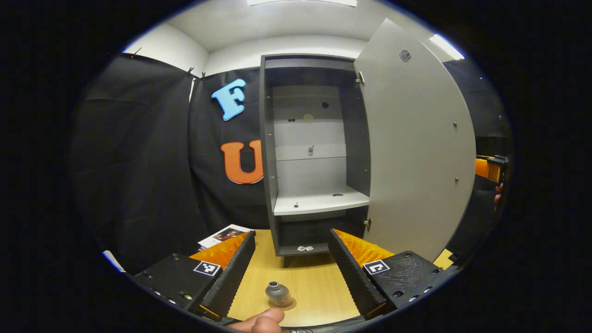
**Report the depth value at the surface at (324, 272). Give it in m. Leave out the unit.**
0.447

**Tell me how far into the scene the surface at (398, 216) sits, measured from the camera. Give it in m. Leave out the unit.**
0.306

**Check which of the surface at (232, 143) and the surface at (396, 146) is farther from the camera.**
surface at (232, 143)

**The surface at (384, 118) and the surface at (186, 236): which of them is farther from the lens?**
surface at (186, 236)

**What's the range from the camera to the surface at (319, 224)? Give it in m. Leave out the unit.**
0.668

